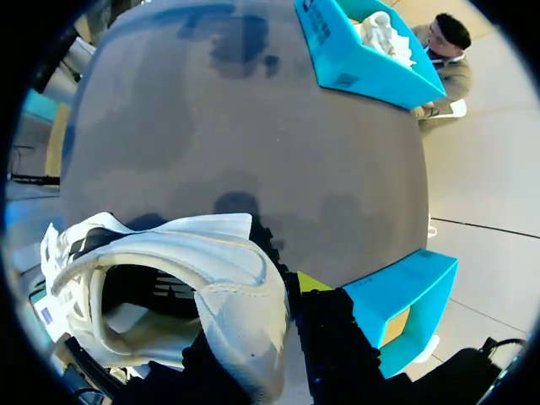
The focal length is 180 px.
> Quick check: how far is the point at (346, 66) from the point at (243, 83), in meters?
around 0.180m
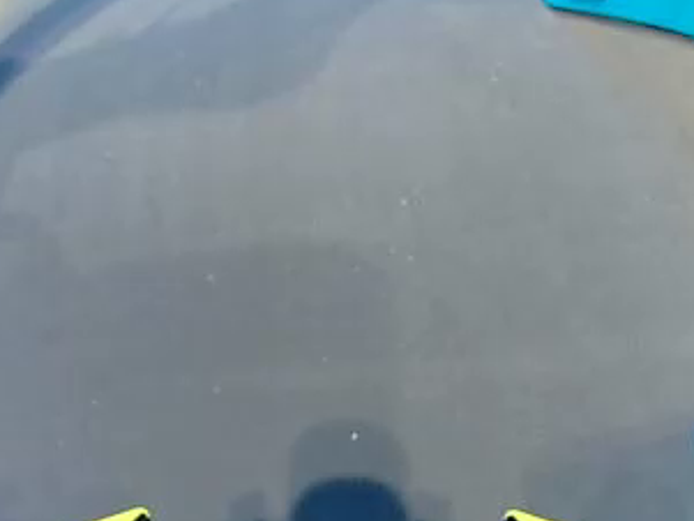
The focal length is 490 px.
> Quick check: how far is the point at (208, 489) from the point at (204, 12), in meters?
around 0.418m
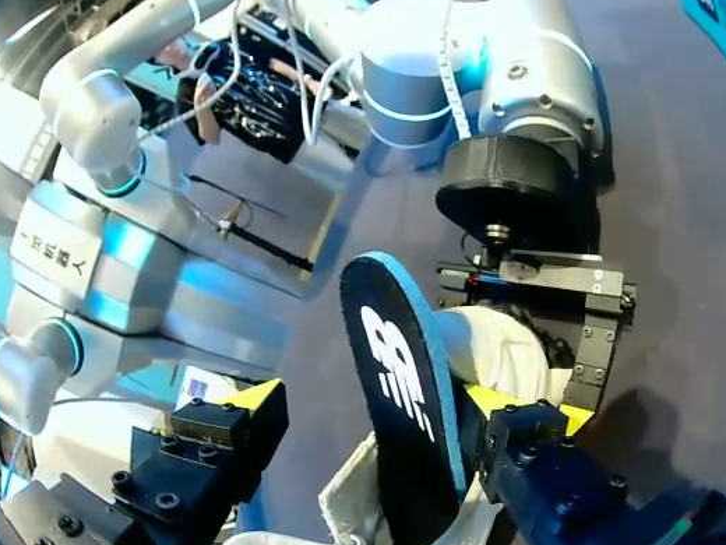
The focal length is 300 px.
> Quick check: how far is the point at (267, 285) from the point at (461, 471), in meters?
around 0.766m
